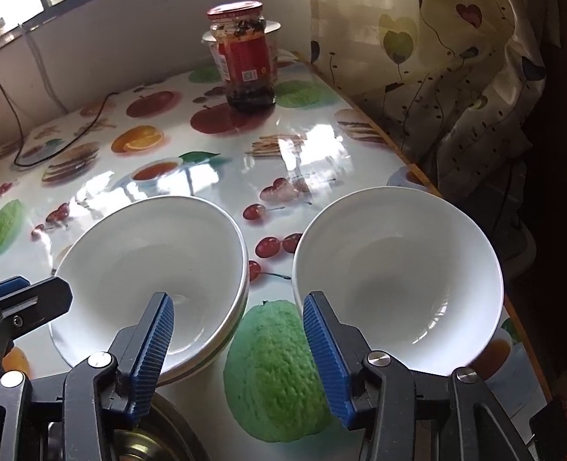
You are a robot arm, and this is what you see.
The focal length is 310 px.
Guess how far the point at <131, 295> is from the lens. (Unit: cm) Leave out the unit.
15.9
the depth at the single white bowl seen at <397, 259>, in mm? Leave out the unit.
176
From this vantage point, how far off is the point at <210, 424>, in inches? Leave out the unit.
6.0
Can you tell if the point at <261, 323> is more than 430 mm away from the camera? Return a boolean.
false
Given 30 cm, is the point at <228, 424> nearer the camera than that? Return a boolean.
true
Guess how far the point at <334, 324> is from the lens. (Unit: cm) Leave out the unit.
9.8
